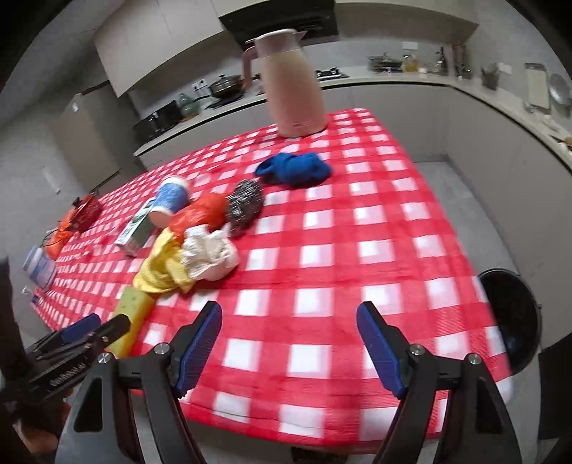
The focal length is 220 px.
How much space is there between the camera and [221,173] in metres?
0.438

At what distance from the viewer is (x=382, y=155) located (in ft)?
1.074

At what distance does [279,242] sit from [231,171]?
248 mm

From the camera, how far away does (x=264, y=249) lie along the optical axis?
0.856ft

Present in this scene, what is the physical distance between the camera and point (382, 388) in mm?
132

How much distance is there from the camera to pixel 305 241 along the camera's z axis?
0.826 ft

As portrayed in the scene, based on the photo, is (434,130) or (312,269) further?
(434,130)

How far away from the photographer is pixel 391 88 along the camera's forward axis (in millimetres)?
1186

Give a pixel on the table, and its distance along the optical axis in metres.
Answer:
(357, 221), 0.249 metres

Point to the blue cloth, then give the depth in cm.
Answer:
(294,169), 30.4 cm

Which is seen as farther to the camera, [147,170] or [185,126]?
[147,170]

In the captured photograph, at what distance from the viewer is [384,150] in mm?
338

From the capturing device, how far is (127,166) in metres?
1.737

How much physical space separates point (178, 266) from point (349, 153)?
32.6 cm

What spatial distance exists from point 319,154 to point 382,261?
0.255 meters

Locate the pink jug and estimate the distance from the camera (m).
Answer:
(291, 85), 0.362 m

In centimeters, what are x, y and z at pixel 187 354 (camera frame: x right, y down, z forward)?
(-3.9, 4.2, 7.1)

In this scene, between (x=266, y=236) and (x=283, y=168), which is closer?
(x=266, y=236)

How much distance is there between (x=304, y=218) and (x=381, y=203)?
0.338ft

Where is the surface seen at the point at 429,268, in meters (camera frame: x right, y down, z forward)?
(0.140, 0.023, 0.184)

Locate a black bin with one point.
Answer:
(511, 317)
